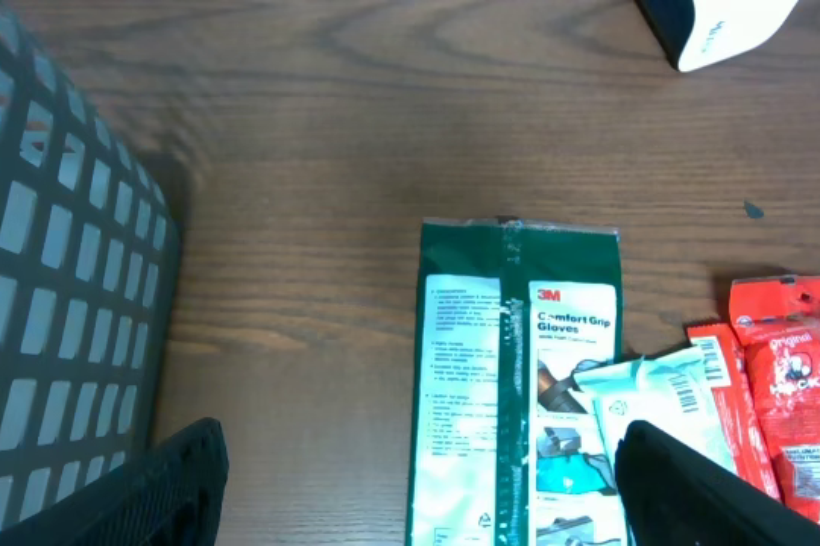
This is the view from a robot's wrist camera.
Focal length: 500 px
Query: Is the tool tip closer to the red packet at (712,335) or the green packet at (521,298)?
(a) the red packet
(b) the green packet
Result: (b) the green packet
